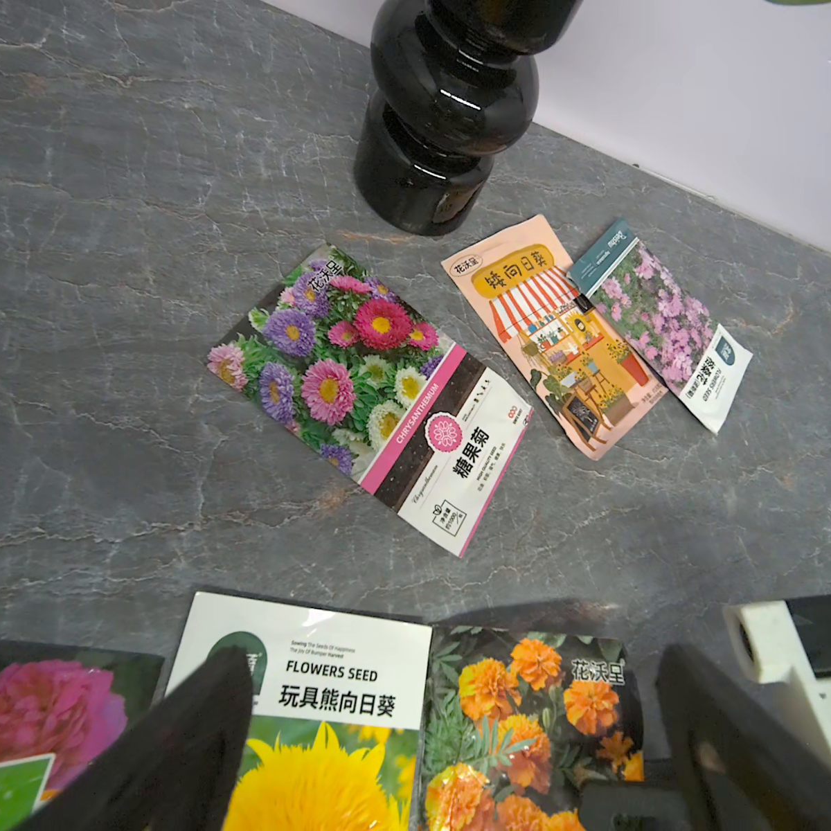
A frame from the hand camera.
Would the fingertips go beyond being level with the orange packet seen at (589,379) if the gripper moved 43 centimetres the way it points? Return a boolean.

True

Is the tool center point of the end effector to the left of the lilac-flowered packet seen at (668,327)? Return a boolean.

True

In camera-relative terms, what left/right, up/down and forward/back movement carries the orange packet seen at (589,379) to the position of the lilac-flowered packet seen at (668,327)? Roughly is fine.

Right by 8 centimetres, then up by 5 centimetres, then forward by 5 centimetres

